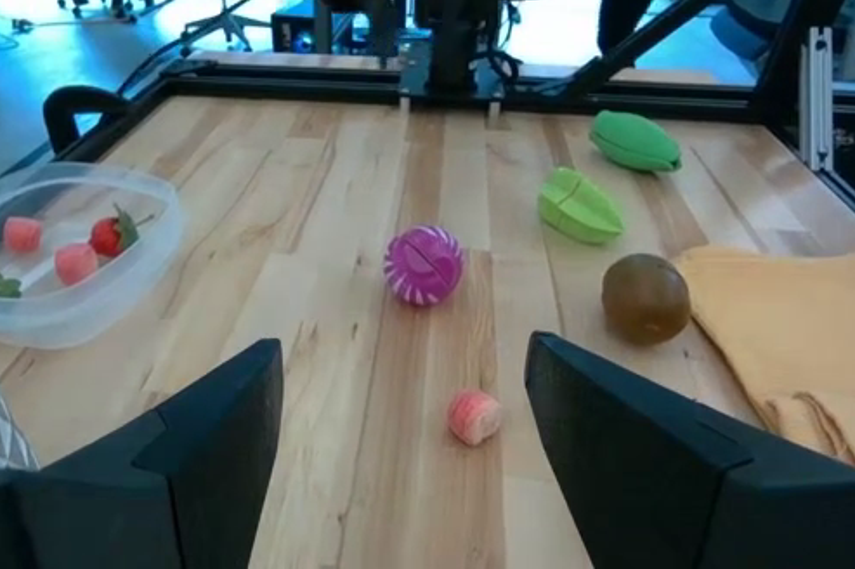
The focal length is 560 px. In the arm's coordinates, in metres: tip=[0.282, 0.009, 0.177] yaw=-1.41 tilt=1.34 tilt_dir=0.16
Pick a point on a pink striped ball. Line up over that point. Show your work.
Pink striped ball: at (424, 259)
Spot straight below the gripper: below the image
Offset right in the image ≈ 0.040 m
Offset up in the image ≈ 0.237 m
Image right, in the arm's axes = (cos(yaw), sin(yaw)) = (cos(-1.41), sin(-1.41)) = (0.160, -0.987)
Image up, in the arm's axes = (-sin(yaw), cos(yaw)) = (0.987, 0.160)
Move = offset right × image right + offset up × image up = 0.040 × (0.160, -0.987) + 0.237 × (0.987, 0.160) = (0.240, -0.002) m
New position = tip + move = (0.282, 0.009) + (0.240, -0.002) = (0.522, 0.007) m
Distance to move = √(0.240² + (-0.002)²) = 0.240 m
Lined up before moving (within 0.02 m)? 0.240 ≥ 0.02, so no
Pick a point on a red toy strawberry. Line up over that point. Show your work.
Red toy strawberry: at (115, 233)
Spot straight below the gripper: below the image
Offset right in the image ≈ -0.187 m
Offset up in the image ≈ 0.286 m
Image right, in the arm's axes = (cos(yaw), sin(yaw)) = (cos(-1.41), sin(-1.41)) = (0.160, -0.987)
Image up, in the arm's axes = (-sin(yaw), cos(yaw)) = (0.987, 0.160)
Move = offset right × image right + offset up × image up = -0.187 × (0.160, -0.987) + 0.286 × (0.987, 0.160) = (0.252, 0.230) m
New position = tip + move = (0.282, 0.009) + (0.252, 0.230) = (0.534, 0.239) m
Distance to move = √(0.252² + 0.230²) = 0.341 m
Lined up before moving (within 0.02 m)? 0.341 ≥ 0.02, so no
